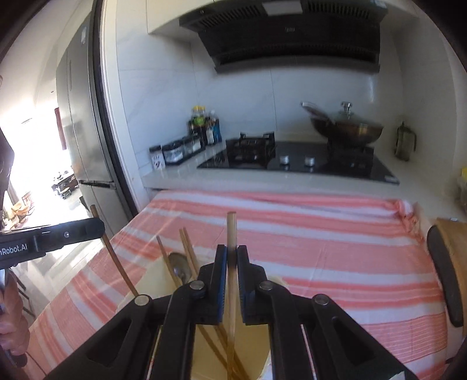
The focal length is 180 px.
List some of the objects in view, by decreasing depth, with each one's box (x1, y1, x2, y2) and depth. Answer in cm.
seasoning jar: [191, 106, 206, 128], 93.5 cm
seasoning jar: [192, 133, 202, 152], 90.6 cm
seasoning jar: [182, 136, 193, 157], 83.2 cm
seasoning jar: [162, 140, 184, 164], 75.3 cm
black gas stove: [198, 132, 400, 185], 70.8 cm
seasoning jar: [149, 145, 165, 170], 70.3 cm
black wok: [301, 102, 383, 147], 46.2 cm
metal spoon: [168, 252, 192, 284], 20.5 cm

